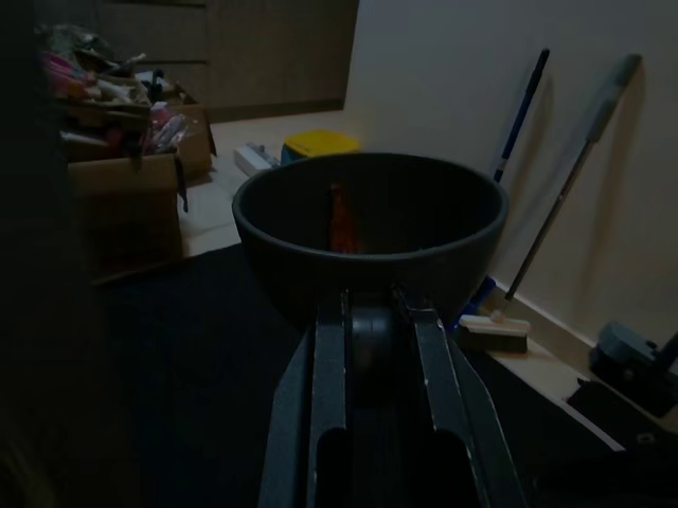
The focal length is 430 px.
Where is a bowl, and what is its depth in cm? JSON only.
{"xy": [371, 228], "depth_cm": 19.5}
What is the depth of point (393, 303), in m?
0.102
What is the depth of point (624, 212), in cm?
91.5
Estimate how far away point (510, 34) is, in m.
0.984
